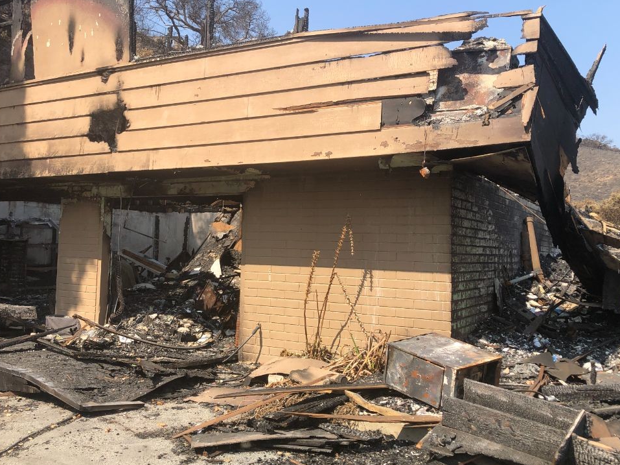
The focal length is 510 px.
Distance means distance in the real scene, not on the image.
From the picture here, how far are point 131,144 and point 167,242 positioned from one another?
9962 mm

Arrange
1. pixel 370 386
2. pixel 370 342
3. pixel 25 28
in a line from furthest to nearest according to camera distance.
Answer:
pixel 25 28 > pixel 370 342 > pixel 370 386

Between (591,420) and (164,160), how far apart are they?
19.6 feet

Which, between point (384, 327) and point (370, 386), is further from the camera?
point (384, 327)

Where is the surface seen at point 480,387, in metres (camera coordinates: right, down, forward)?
(1.51, 1.37, 4.65)

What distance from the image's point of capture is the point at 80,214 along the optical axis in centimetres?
924

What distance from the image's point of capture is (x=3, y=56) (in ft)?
52.8

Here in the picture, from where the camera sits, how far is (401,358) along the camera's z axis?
534cm

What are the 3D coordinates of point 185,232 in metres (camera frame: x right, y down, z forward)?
(-4.25, 0.00, 17.16)

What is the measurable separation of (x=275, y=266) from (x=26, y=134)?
495cm

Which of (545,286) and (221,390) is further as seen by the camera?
(545,286)

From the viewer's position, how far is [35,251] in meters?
14.9

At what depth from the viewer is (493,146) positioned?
5.49 meters

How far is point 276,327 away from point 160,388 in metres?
1.89

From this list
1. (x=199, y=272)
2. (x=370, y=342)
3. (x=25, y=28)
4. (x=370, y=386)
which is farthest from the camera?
(x=199, y=272)

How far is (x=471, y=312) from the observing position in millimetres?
7265

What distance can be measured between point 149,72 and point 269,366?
4.59 m

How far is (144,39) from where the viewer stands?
726 inches

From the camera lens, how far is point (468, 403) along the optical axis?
4392 millimetres

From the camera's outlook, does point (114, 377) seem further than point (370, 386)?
Yes

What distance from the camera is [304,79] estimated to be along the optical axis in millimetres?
6374

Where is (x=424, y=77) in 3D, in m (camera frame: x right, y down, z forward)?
(1.29, -1.76, 5.78)

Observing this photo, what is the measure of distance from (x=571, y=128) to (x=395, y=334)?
12.5 feet
